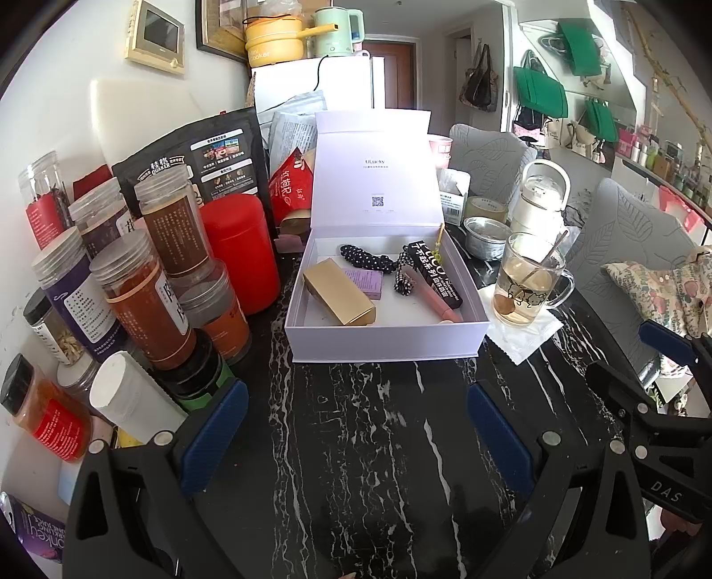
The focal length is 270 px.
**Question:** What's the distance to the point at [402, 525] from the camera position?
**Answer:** Somewhere near 17.4 cm.

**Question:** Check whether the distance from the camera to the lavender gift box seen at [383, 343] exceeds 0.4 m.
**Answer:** no

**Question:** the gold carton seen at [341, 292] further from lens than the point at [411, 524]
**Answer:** yes

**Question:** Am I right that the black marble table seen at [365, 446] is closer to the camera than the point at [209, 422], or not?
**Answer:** no

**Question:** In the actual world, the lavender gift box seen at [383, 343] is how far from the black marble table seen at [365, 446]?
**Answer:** Roughly 10.9 cm in a straight line.

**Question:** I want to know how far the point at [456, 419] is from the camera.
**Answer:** Depth: 24.9 cm.

